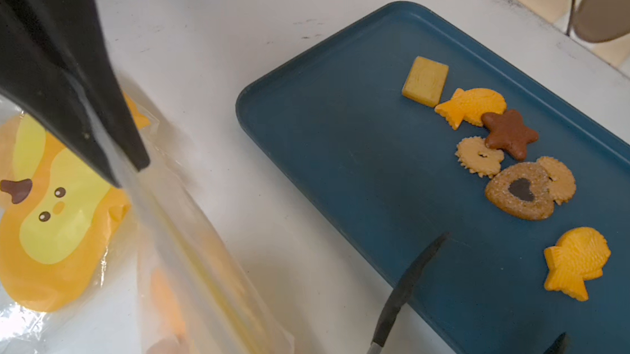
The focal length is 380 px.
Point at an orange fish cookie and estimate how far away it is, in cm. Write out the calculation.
Position in the image: (580, 253)
Opposite edges: (564, 292), (586, 227)
Size in the image = sqrt((586 - 564)^2 + (292 - 227)^2) = 69 px
Physical size: about 5.6 cm
Depth = focal length * physical size / size in the image = 380 * 5.6 / 69 = 30.8 cm
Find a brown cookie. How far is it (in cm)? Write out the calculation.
Position in the image: (516, 191)
Opposite edges: (487, 198), (548, 188)
Size in the image = sqrt((548 - 487)^2 + (198 - 188)^2) = 62 px
Physical size: about 5.3 cm
Depth = focal length * physical size / size in the image = 380 * 5.3 / 62 = 32.5 cm
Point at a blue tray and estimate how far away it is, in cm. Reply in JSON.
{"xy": [363, 148], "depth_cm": 34.4}
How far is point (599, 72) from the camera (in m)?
0.42
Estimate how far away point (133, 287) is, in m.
0.27
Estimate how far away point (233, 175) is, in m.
0.33
